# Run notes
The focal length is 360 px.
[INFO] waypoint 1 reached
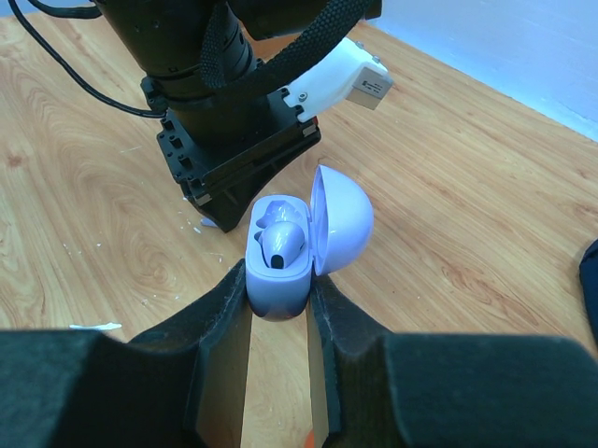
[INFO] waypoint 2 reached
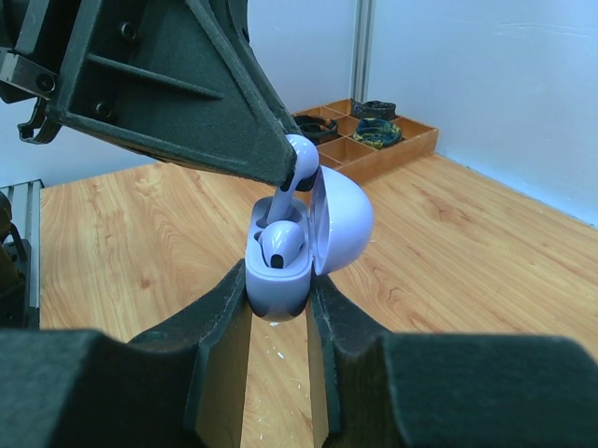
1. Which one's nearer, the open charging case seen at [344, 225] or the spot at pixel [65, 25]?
The open charging case seen at [344, 225]
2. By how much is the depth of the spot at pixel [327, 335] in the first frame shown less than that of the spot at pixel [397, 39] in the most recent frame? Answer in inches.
27.4 inches
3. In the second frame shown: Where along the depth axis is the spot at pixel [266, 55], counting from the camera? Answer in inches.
30.0 inches
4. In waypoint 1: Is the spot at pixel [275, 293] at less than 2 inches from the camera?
No
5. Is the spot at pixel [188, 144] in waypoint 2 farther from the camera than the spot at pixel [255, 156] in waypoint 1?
No
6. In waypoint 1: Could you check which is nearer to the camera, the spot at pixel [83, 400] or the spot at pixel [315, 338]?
The spot at pixel [83, 400]
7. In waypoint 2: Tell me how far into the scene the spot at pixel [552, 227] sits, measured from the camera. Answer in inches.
20.8 inches
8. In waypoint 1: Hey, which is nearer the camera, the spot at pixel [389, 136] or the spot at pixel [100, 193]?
The spot at pixel [100, 193]
